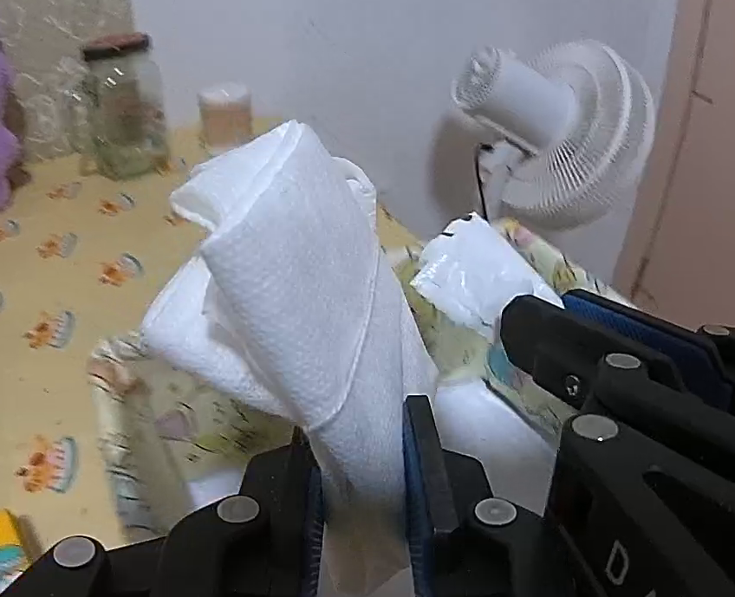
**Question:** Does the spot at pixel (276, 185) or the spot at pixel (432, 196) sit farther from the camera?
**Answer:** spot at pixel (432, 196)

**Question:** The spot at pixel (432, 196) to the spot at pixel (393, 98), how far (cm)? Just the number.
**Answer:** 20.2

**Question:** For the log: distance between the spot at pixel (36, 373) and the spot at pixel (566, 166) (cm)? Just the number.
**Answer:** 63.6

